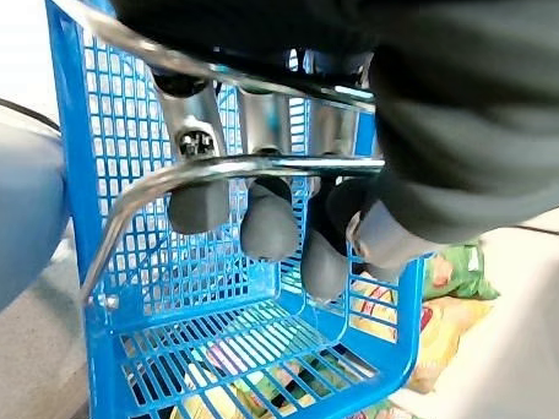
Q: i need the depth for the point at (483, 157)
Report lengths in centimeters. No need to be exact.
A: 6 cm
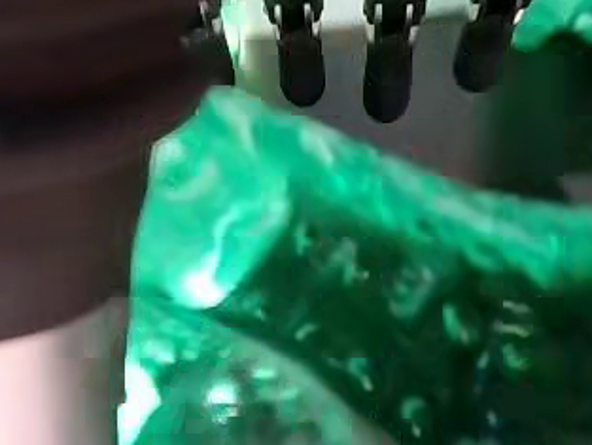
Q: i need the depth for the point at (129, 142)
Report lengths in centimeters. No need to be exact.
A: 6 cm
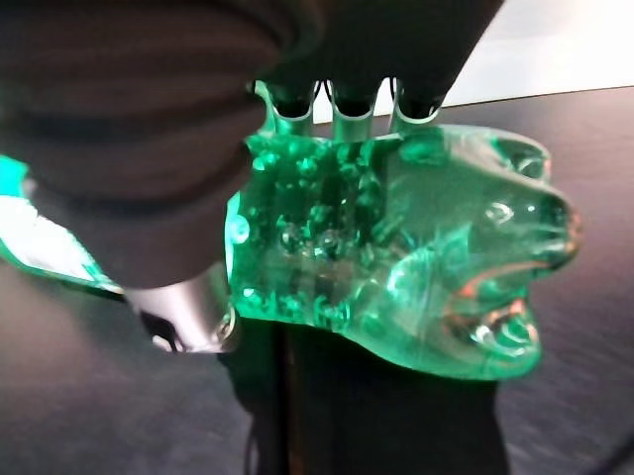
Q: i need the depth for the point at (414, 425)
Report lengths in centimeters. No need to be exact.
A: 10 cm
